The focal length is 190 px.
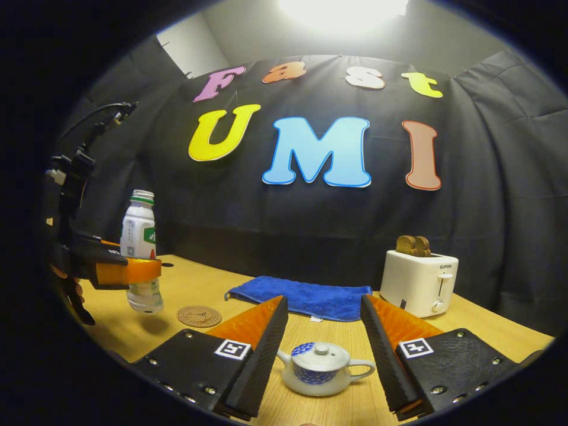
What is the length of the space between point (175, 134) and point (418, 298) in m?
1.249

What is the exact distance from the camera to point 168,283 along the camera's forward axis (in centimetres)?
44.0

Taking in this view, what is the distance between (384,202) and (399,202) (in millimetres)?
50

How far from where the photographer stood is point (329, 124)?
61.1 centimetres

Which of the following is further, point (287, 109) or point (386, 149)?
point (287, 109)

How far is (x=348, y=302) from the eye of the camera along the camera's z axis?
35.5cm

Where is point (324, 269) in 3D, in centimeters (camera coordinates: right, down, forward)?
(12.2, 20.0, 54.9)

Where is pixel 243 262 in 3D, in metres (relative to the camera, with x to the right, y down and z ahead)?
(-0.148, 0.193, 0.629)

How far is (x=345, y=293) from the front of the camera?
1.326 feet

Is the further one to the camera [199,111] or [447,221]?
[199,111]

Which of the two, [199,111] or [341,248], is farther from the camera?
[199,111]

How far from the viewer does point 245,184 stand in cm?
65.4

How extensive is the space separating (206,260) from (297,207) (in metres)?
0.430

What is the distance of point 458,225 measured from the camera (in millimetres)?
433

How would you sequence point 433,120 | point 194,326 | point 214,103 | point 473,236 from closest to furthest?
point 194,326 < point 473,236 < point 433,120 < point 214,103

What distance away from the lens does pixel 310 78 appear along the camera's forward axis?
0.681 m

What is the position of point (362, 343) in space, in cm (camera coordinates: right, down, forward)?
(11.7, 25.0, 22.0)

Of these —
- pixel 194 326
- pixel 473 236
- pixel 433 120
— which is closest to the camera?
pixel 194 326

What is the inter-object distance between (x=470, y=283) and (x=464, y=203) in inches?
12.82

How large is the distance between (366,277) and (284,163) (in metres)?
0.511

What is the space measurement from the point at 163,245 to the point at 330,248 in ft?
2.480

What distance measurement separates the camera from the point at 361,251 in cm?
52.5

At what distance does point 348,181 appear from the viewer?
56.2cm
